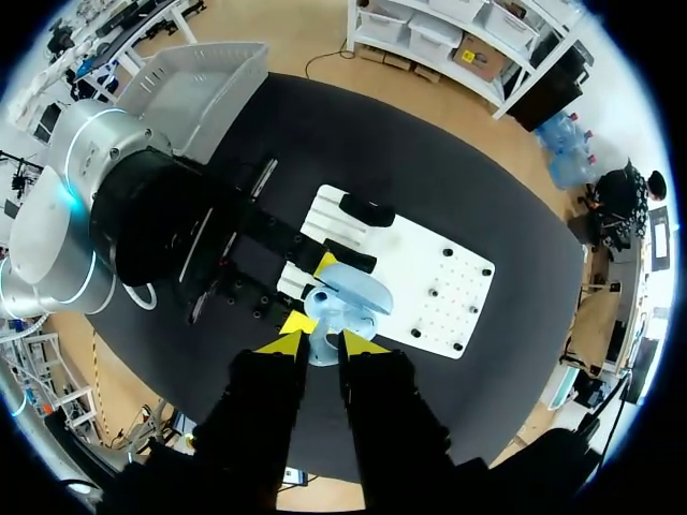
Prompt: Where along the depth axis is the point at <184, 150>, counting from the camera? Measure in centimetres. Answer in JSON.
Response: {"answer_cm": 24}

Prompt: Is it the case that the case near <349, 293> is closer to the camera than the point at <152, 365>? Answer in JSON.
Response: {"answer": true}

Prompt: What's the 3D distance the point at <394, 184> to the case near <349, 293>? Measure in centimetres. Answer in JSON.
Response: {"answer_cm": 23}

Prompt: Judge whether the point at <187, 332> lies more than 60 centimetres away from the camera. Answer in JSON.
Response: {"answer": false}

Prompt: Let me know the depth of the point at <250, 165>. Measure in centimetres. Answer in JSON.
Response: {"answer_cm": 31}

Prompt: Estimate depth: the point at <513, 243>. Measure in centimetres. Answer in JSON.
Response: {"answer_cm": 30}

